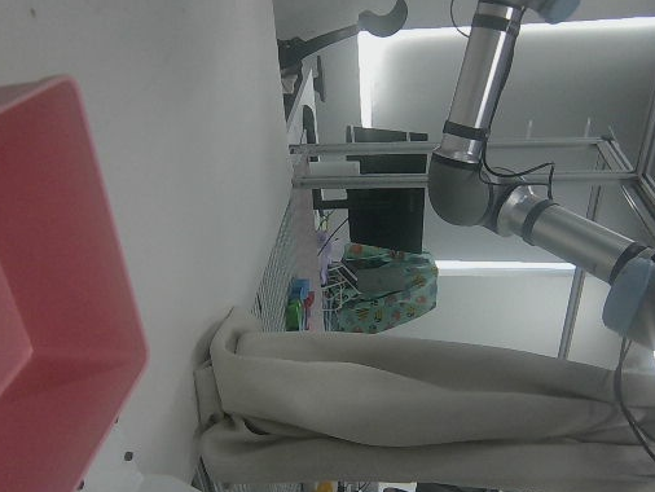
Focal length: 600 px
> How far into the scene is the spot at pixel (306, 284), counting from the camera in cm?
~172.9 cm
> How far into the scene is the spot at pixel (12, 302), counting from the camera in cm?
~47.3 cm
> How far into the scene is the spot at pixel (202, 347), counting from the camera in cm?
~92.1 cm
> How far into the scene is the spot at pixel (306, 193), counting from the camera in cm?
~189.1 cm
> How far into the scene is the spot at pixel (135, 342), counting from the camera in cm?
~48.6 cm
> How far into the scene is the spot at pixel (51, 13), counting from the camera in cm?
~53.6 cm
